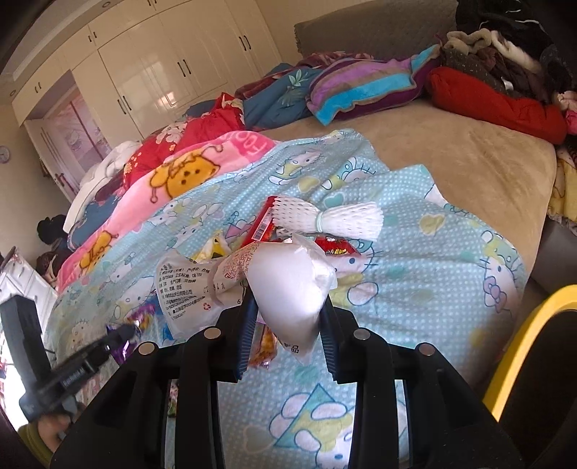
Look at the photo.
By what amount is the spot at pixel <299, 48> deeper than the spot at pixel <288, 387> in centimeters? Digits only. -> 140.4
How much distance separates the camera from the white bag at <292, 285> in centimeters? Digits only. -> 9.8
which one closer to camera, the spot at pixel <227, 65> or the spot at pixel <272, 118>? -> spot at pixel <272, 118>
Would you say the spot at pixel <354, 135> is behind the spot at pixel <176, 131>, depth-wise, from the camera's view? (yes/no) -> no
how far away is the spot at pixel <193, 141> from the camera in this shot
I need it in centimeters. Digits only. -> 64.9
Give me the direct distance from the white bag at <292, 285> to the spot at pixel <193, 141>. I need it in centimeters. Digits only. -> 72.3
